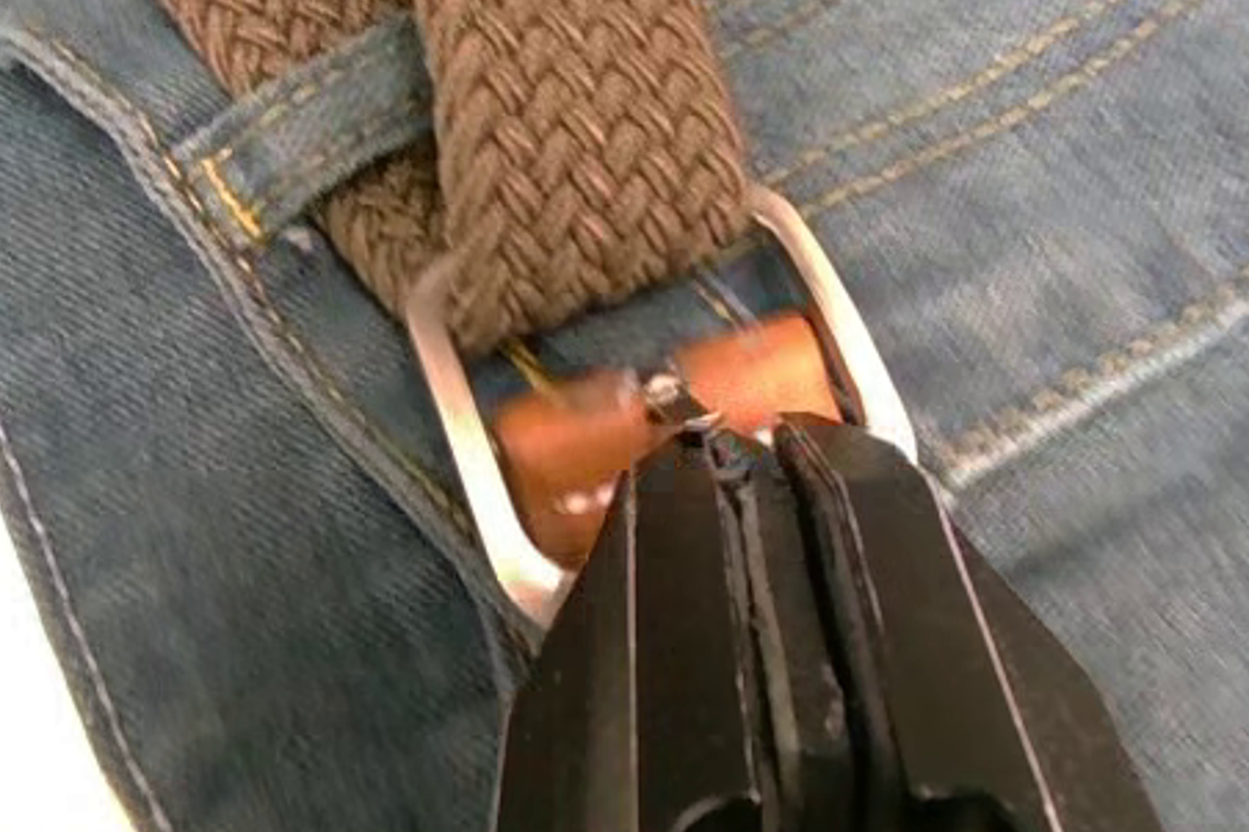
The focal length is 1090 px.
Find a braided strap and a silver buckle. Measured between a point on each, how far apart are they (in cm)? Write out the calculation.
Braided strap: at (584, 123), depth ≈ 10.9 cm
Silver buckle: at (537, 584), depth ≈ 9.9 cm
Gap across the image ≈ 4.5 cm
Depth gap = 10.9 - 9.9 = 1.0 cm
Straight-line distance = sqrt(gap across the image^2 + depth gap^2) = sqrt(4.5^2 + 1.0^2) = 4.6 cm
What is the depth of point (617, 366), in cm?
11.3
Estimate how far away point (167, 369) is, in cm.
11.9
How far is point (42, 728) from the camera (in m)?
0.112
